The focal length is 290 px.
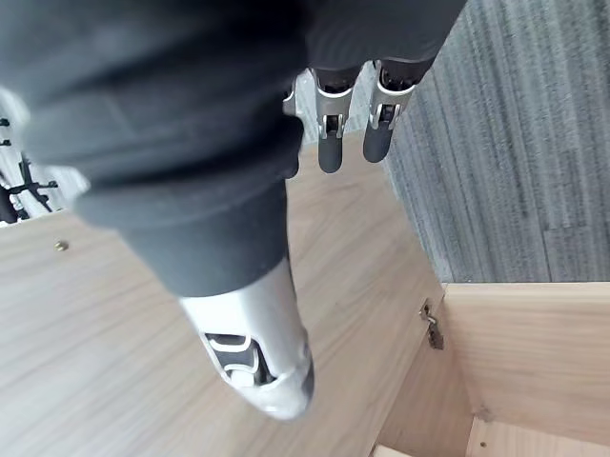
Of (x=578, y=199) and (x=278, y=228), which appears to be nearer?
(x=278, y=228)

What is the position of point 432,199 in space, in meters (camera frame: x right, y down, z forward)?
(0.305, -0.090, 0.648)

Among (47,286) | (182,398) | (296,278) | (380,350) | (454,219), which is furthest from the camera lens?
(454,219)

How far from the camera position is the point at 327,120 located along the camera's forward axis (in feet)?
0.539

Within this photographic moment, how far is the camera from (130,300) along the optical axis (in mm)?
253

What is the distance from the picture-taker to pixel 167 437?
246 mm

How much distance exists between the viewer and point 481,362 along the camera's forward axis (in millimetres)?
638

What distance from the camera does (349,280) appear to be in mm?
431

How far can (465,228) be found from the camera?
0.630m

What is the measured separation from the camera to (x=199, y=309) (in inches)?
2.42

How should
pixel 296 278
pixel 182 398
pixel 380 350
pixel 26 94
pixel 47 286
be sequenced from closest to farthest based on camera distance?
pixel 26 94, pixel 47 286, pixel 182 398, pixel 296 278, pixel 380 350

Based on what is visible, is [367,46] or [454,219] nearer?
[367,46]

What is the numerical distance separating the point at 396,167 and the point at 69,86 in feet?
2.284

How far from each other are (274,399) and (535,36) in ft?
2.126

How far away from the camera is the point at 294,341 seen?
7.2 centimetres

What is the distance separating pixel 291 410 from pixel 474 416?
0.716 metres

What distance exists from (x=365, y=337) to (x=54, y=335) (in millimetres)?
355

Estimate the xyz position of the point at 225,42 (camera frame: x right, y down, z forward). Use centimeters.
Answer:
(-1.1, -3.0, 4.4)

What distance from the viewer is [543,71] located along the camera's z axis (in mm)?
460

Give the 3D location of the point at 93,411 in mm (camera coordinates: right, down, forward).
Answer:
(-156, 133, 221)

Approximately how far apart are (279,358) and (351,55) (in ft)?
0.246

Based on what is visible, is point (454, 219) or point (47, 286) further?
point (454, 219)

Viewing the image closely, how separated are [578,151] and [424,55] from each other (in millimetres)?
591
